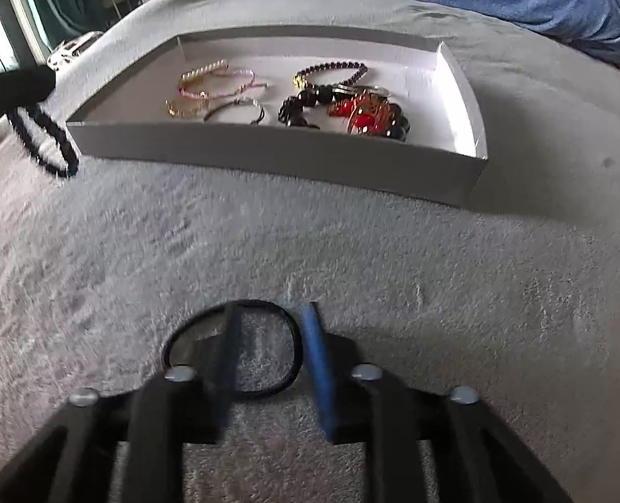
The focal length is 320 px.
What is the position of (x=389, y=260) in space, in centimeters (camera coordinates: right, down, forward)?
(3.8, 0.4, 15.1)

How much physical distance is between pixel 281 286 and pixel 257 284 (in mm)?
11

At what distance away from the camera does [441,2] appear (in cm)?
58.7

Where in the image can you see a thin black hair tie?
[254, 395]

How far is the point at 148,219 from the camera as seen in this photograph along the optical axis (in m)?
0.17

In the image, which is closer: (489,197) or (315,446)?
(315,446)

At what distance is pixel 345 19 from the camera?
1.250ft

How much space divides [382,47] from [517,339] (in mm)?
273

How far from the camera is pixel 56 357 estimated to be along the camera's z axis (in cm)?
11.7

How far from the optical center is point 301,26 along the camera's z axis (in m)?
0.26

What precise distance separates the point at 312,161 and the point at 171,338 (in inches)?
4.54

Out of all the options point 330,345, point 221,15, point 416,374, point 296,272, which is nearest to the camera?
point 330,345

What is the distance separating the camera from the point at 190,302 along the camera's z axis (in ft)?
0.45

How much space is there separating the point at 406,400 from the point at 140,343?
0.376 ft

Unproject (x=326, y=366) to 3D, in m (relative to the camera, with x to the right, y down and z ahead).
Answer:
(0.005, 0.031, 0.084)

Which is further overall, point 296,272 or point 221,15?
point 221,15

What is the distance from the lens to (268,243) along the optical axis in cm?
15.7

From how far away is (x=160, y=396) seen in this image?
0.215 ft
